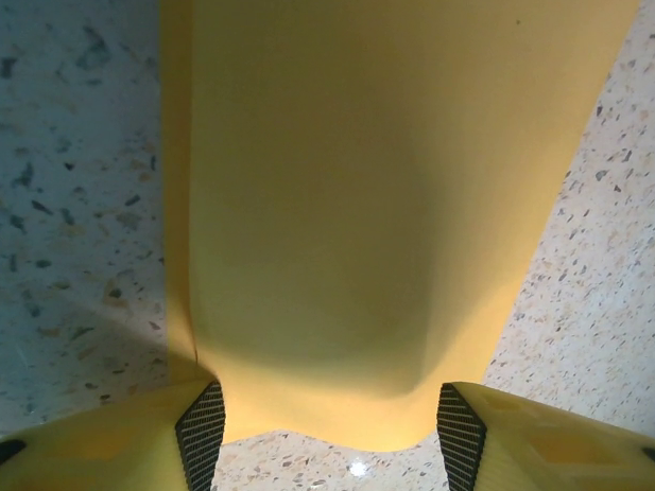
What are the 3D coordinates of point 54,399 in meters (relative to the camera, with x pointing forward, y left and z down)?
(0.076, 0.051, 0.029)

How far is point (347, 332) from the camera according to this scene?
0.099 meters

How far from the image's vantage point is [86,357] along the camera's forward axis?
0.245 feet

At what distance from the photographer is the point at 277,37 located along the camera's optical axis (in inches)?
2.45

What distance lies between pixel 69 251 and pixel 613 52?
11.8 cm

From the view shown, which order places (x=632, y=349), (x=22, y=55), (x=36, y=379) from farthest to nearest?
(x=632, y=349) → (x=36, y=379) → (x=22, y=55)

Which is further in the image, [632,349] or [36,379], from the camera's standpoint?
[632,349]

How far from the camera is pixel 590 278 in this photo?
0.462 feet

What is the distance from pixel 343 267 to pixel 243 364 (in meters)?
0.031

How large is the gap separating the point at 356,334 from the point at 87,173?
67 mm

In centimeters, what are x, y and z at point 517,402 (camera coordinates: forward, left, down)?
(7.7, -3.6, 2.9)

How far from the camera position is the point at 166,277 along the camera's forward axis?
0.074 meters

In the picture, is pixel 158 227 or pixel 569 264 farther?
pixel 569 264

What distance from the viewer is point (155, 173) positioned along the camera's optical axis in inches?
2.54

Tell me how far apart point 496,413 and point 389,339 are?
0.037 metres

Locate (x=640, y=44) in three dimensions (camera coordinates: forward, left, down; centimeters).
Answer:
(9.6, -7.3, -4.7)

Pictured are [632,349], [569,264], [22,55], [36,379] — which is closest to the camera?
[22,55]

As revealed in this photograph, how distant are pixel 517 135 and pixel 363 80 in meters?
0.043

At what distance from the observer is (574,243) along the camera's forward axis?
0.412 feet

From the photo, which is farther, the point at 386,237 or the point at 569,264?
the point at 569,264

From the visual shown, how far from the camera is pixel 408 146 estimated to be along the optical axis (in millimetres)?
82

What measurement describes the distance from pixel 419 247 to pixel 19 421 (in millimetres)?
87

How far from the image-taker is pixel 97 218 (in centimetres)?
6.4
